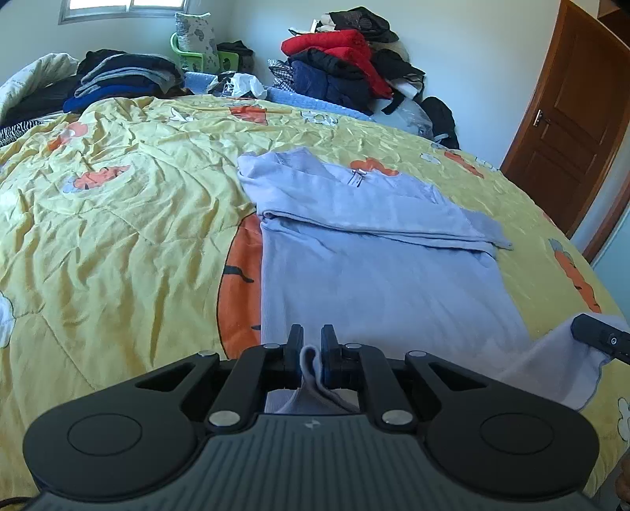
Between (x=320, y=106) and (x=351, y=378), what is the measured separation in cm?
86.8

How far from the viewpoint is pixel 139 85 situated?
505mm

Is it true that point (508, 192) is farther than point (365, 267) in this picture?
Yes

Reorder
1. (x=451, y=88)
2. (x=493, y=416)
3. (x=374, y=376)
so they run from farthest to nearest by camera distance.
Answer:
(x=451, y=88) > (x=374, y=376) > (x=493, y=416)

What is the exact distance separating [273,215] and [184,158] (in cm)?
17.4

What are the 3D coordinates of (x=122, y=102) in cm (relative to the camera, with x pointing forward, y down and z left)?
(45.5, -33.3, 39.6)

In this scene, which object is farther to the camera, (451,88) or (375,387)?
(451,88)

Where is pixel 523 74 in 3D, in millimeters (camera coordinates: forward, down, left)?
(1363, -1334, -1516)

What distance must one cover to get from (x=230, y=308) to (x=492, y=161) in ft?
7.51

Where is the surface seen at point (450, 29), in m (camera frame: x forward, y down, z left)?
(1.428, -1.647, -0.988)

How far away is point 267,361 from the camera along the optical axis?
92 mm

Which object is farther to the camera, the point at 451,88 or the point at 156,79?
the point at 451,88

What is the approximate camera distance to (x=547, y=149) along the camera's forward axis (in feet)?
5.08

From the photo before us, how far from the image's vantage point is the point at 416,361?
0.291ft

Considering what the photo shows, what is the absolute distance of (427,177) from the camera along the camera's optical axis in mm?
539

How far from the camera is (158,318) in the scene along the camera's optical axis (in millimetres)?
186

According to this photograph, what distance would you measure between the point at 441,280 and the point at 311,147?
32.7 cm

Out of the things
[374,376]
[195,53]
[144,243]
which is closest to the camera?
[374,376]

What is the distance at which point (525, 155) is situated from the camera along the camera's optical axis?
5.449ft

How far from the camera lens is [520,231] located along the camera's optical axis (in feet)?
1.55

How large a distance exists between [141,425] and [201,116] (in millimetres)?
600

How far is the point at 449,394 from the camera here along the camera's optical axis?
0.07 metres

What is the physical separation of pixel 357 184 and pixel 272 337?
0.941 feet
